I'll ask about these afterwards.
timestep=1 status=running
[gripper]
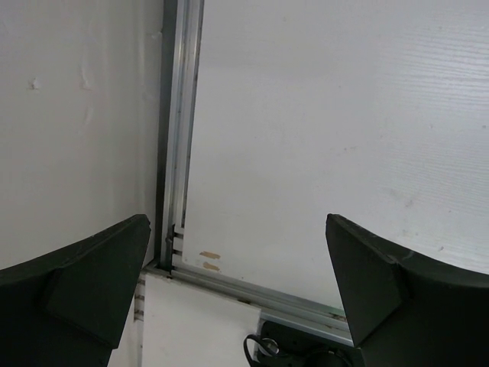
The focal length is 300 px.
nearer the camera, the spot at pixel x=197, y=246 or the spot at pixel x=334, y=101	The spot at pixel x=334, y=101
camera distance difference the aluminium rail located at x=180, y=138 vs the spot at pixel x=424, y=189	9.8 cm
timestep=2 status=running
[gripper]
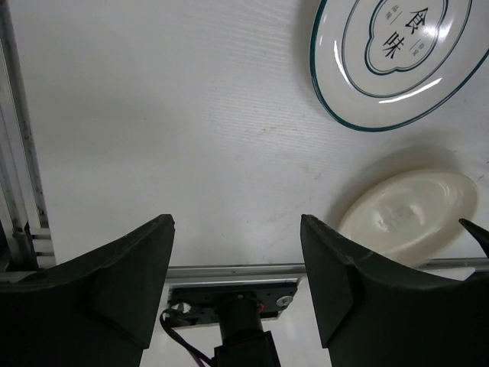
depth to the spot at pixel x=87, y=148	26.3 cm
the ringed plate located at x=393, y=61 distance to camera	27.0 cm
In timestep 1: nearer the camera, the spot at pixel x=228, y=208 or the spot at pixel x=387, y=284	The spot at pixel x=387, y=284
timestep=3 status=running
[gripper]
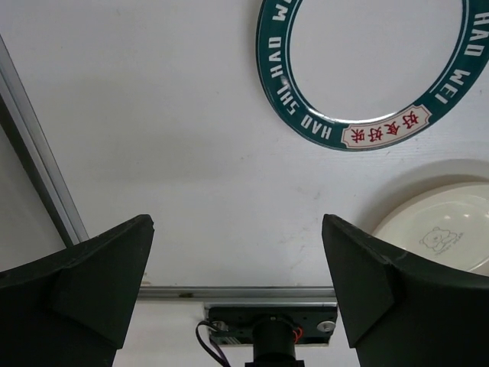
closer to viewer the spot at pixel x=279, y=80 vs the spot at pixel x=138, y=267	The spot at pixel x=138, y=267
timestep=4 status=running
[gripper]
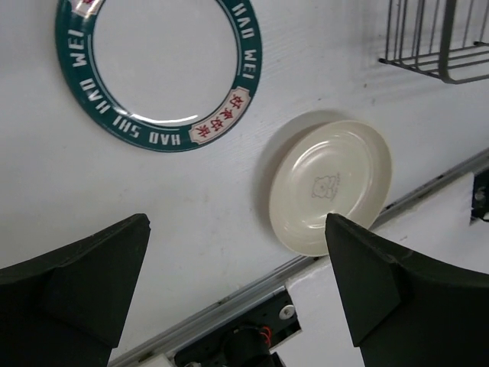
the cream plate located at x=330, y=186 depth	42.9 cm
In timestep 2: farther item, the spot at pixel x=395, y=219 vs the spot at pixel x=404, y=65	The spot at pixel x=395, y=219
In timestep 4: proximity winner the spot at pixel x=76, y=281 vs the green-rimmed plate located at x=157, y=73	The spot at pixel x=76, y=281
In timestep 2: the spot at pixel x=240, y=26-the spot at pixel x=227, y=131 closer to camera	The spot at pixel x=240, y=26
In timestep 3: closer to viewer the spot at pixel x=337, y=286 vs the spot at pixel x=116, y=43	The spot at pixel x=337, y=286
